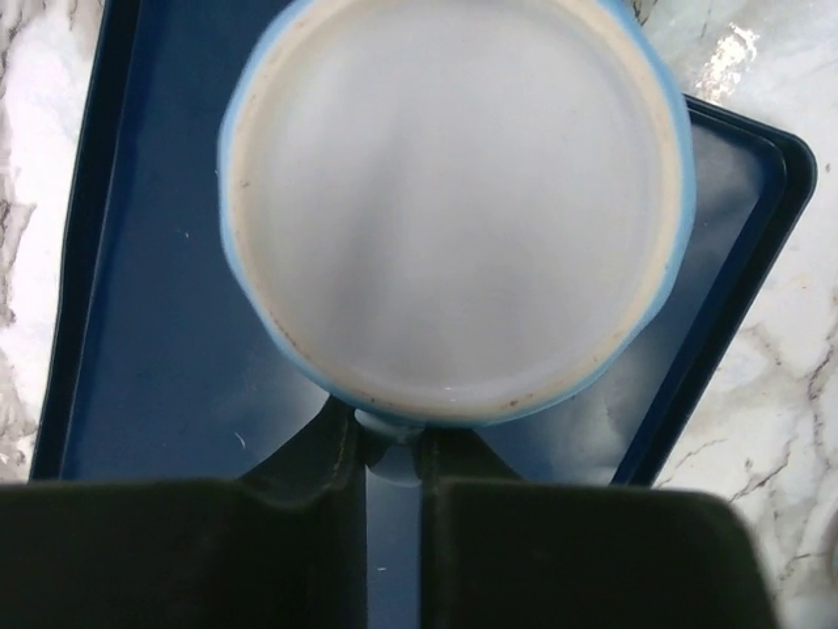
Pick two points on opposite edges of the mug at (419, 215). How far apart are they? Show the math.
Real span ≈ 7.7 cm
Opposite edges: (220, 215), (693, 215)
Span in pixels = 693 − 220 = 473 px
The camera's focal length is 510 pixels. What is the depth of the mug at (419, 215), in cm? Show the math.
Distance = focal length × real span ÷ span in pixels = 510 × 7.7 ÷ 473 = 8.3 cm
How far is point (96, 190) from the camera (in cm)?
17.2
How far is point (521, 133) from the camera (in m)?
0.080
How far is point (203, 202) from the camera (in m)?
0.173
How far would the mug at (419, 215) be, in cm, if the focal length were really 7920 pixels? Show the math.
Distance = focal length × real span ÷ span in pixels = 7920 × 7.7 ÷ 473 = 128.9 cm
